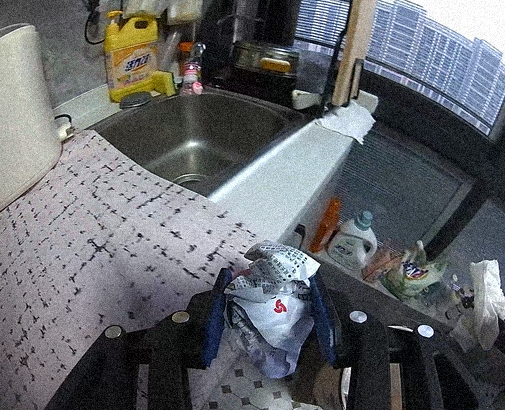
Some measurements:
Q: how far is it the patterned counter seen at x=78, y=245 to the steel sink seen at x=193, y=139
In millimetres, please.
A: 442 mm
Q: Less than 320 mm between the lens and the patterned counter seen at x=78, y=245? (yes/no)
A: yes
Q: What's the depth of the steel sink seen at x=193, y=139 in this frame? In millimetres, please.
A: 582 mm
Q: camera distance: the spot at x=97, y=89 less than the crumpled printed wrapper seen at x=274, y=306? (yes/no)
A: no
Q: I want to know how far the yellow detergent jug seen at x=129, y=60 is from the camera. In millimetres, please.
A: 427 mm
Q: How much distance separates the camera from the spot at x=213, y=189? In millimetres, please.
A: 266 mm
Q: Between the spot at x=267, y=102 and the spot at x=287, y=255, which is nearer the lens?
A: the spot at x=287, y=255
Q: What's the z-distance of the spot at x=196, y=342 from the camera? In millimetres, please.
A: 67 mm
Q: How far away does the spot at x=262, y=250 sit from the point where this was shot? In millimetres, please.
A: 112 mm
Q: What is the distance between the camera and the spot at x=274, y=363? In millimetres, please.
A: 96 mm
